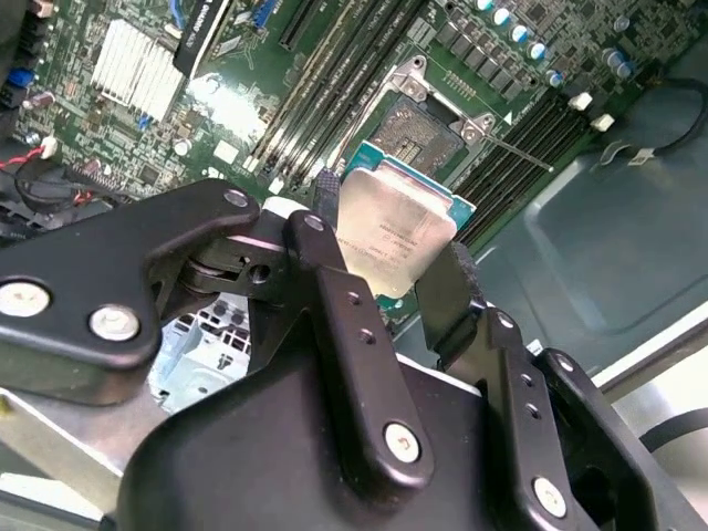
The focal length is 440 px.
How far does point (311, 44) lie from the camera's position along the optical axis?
0.816 feet

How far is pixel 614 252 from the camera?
223 mm

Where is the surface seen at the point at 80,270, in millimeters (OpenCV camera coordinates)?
(-41, 1, 66)

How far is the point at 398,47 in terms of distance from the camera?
24.8cm

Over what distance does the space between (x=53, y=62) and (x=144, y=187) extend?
0.286 feet

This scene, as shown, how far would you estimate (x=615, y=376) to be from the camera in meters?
0.180

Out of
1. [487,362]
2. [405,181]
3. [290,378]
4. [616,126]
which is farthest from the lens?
[616,126]

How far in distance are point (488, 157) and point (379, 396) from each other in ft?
0.807

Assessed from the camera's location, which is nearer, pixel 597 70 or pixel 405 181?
pixel 405 181

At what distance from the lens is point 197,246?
0.091 m

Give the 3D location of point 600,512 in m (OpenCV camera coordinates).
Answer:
(0.050, 0.050, 0.087)

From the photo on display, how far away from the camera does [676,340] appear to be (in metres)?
0.168

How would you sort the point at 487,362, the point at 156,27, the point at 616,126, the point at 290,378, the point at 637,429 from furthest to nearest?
the point at 637,429 > the point at 616,126 > the point at 156,27 > the point at 487,362 > the point at 290,378

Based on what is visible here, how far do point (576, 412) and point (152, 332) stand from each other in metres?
0.093

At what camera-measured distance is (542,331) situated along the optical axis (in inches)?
9.23

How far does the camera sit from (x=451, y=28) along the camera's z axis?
0.780ft

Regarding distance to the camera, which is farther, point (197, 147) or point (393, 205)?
point (197, 147)

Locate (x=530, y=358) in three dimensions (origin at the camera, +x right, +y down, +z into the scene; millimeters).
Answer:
(47, 25, 116)

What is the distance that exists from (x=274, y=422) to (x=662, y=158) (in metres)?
0.251

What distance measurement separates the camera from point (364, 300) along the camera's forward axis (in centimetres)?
8.8

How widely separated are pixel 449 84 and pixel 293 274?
20.6 cm

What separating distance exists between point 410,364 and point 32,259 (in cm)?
6.8
